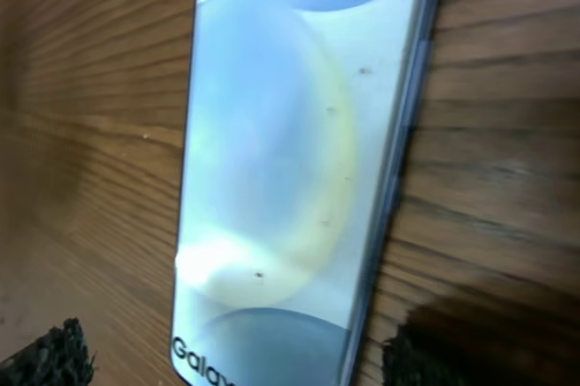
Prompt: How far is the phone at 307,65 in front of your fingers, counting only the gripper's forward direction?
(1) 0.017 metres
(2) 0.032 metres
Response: (2)

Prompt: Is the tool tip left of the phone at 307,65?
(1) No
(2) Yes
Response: (2)

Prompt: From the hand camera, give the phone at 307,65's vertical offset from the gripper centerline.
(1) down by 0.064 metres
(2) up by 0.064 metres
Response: (2)

